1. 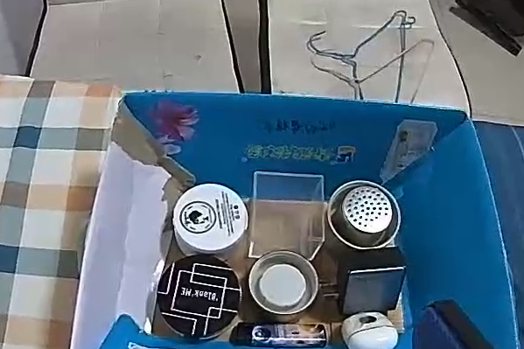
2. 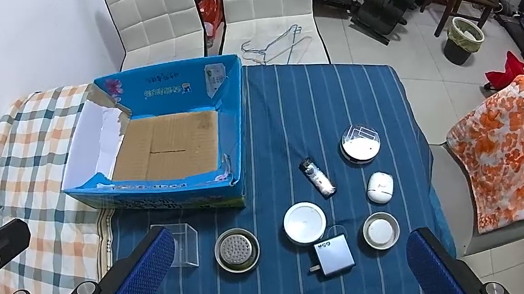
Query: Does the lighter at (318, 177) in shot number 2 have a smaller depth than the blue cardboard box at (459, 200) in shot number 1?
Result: No.
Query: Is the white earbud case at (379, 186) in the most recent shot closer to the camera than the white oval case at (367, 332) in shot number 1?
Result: No.
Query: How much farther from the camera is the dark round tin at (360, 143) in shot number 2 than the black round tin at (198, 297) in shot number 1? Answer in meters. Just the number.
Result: 0.103
